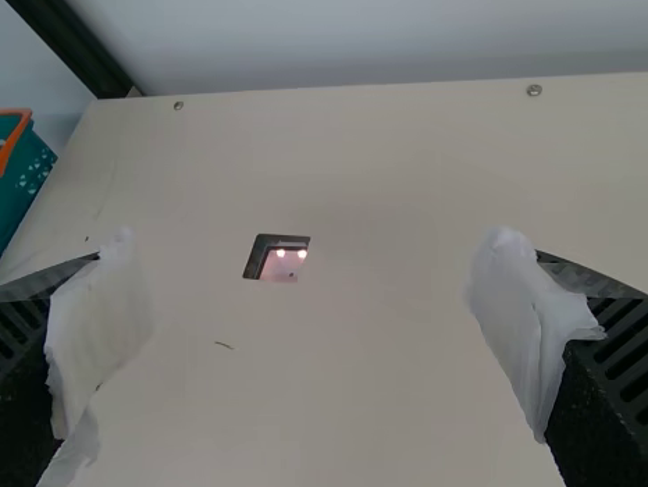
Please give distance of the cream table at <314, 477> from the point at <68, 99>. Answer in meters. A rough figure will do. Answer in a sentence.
The distance of the cream table at <314, 477> from the point at <68, 99> is about 0.75 meters.
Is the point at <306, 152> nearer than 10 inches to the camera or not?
No.
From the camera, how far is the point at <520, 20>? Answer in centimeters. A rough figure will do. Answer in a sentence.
The point at <520, 20> lies at roughly 55 centimeters from the camera.
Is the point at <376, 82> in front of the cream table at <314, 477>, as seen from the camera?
No.
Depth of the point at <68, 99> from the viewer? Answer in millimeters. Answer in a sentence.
The point at <68, 99> lies at roughly 900 millimeters from the camera.
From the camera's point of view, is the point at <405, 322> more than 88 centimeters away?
No.
